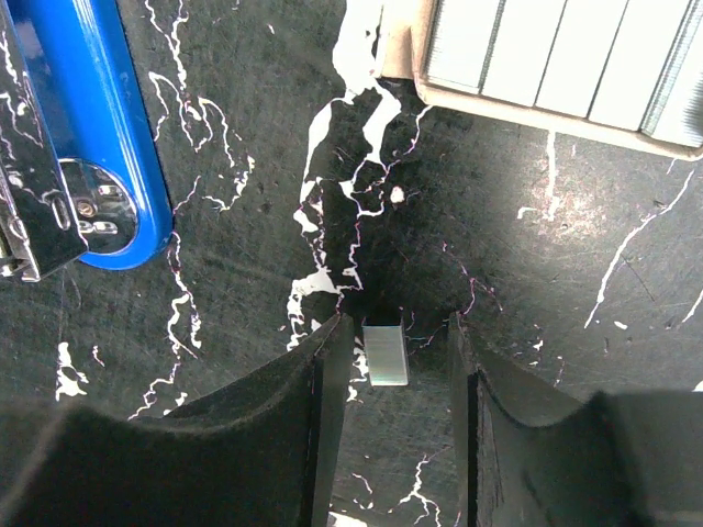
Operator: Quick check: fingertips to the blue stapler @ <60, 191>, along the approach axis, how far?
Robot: Around 0.5 cm
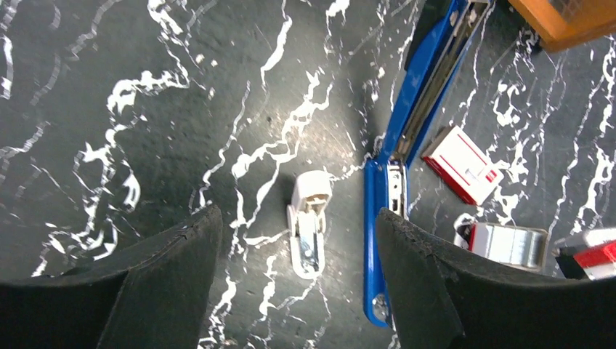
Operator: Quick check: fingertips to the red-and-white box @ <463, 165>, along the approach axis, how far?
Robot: Around 10.5 cm
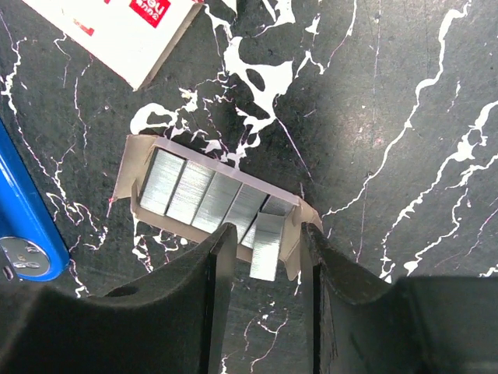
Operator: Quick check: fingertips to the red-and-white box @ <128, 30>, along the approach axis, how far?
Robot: Around 2.9 cm
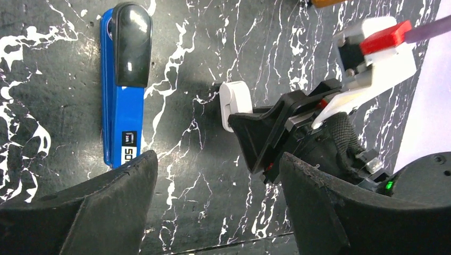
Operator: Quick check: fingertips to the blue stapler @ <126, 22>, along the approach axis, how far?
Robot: Around 9.0 cm
